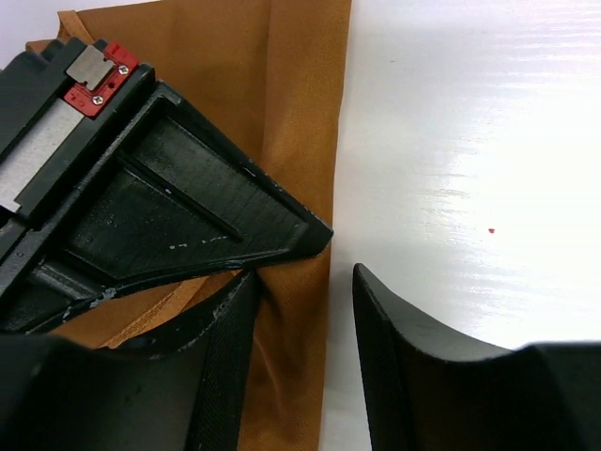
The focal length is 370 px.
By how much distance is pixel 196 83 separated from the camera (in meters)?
0.180

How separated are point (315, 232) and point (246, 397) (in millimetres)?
82

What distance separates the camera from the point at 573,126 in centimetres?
13.1

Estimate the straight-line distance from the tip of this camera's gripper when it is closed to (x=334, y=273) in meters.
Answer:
0.016

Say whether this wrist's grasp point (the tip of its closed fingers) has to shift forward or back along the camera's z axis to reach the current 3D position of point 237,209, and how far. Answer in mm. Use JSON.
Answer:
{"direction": "back", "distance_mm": 25}

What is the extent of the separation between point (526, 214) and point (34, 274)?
0.160 metres

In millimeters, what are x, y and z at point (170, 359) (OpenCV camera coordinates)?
(-23, 23, 63)

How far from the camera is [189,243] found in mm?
120

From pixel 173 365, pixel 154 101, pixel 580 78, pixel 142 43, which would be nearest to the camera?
pixel 173 365

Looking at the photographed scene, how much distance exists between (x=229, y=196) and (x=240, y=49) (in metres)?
0.090

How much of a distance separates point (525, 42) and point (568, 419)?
0.490 feet

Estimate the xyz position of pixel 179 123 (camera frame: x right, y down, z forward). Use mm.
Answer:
(-38, -31, 110)

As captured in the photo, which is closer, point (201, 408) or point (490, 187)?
point (201, 408)

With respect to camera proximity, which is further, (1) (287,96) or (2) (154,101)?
(1) (287,96)

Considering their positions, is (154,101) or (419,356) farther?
(154,101)

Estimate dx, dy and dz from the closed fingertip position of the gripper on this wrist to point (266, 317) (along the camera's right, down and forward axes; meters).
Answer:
(-0.015, 0.020, 0.007)

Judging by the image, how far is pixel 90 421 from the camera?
0.045 m

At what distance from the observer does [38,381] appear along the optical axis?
0.119 ft

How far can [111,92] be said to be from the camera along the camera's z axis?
0.090 m

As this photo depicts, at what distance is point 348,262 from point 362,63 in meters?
0.085

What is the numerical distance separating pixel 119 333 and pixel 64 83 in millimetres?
140

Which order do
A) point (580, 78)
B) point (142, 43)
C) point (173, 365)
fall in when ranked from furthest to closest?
point (142, 43) > point (580, 78) > point (173, 365)

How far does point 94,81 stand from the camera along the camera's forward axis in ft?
0.287

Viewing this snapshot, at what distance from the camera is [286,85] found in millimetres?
153

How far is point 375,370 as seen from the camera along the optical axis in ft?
0.335

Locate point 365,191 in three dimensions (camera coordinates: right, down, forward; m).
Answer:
(0.025, -0.015, 0.154)

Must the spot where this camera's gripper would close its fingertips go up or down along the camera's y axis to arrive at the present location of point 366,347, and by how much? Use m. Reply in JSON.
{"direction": "down", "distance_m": 0.020}
